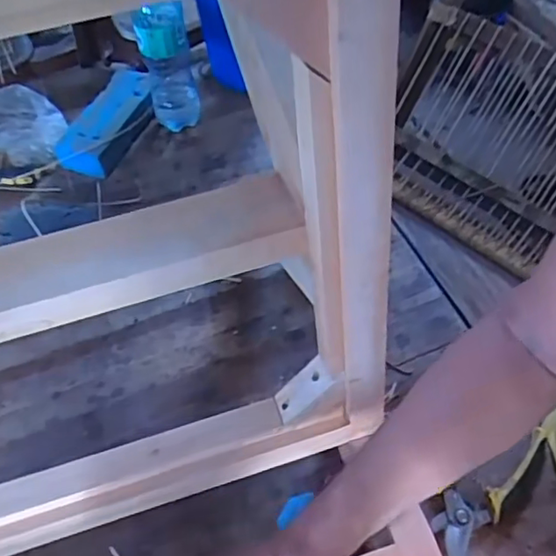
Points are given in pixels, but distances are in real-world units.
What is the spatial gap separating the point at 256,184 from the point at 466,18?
191.8 centimetres

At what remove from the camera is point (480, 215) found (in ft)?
6.397

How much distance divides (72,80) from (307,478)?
30.85 inches

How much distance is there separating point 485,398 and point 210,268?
236 mm

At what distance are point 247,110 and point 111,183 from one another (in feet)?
0.925

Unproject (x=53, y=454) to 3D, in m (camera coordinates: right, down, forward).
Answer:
(-0.272, 0.214, 0.717)

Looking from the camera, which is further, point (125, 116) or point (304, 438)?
point (125, 116)

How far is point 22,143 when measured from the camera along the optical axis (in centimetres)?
93.8

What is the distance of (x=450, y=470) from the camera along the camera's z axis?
1.445ft

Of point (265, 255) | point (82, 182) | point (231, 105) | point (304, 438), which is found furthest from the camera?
point (231, 105)

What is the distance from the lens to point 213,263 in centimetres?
48.8

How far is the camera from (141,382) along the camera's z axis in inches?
29.86

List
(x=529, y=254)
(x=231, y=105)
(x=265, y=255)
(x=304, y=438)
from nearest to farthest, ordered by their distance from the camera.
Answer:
1. (x=265, y=255)
2. (x=304, y=438)
3. (x=231, y=105)
4. (x=529, y=254)

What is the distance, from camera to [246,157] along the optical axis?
1.014 m

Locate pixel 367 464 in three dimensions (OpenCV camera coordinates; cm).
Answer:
(6.4, 13.5, 43.0)

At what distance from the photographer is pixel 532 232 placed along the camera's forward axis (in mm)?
1855

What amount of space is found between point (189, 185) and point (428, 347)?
476 millimetres

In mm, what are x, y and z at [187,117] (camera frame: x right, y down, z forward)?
(-164, -289, 1061)

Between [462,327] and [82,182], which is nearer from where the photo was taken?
[462,327]

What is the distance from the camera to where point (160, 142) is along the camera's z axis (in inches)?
41.40

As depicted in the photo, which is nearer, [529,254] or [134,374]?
[134,374]

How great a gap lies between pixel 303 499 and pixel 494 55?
6.199 ft

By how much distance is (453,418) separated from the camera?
0.439 m
